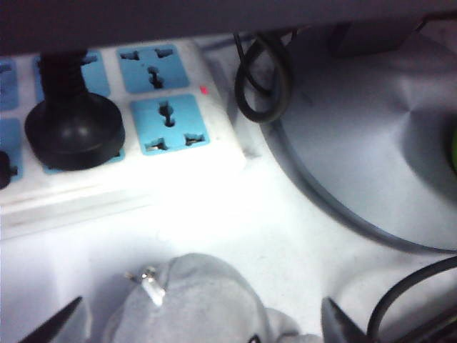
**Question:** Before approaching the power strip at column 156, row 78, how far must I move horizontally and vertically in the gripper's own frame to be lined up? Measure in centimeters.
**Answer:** Move the gripper 3.6 cm to the left and 3.7 cm up.

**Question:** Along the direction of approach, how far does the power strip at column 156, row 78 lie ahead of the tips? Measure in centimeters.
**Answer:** 11.9 cm ahead.

